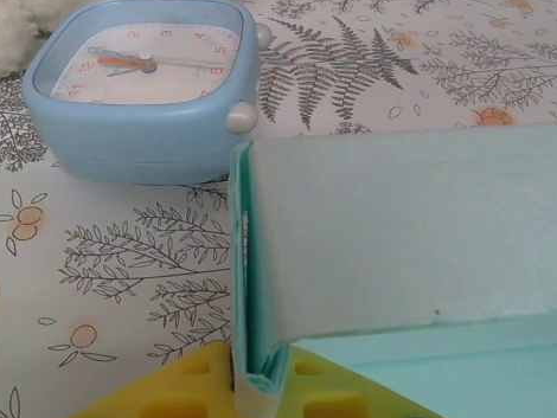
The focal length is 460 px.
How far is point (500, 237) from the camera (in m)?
0.063
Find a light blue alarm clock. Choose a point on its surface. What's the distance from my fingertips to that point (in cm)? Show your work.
Where the fingertips would meet: at (252, 370), depth ≈ 9.4 cm
Light blue alarm clock: at (140, 89), depth ≈ 18.9 cm
Ahead = object depth − fingertip depth = 18.9 − 9.4 = 9.5 cm
Right of the fingertips ≈ -4.4 cm
Down from the fingertips ≈ -8.1 cm
Total distance = √(ahead² + right² + down²) = √(9.5² + (-4.4)² + (-8.1)²) = 13.2 cm
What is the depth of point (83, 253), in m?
0.178
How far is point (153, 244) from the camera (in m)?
0.183
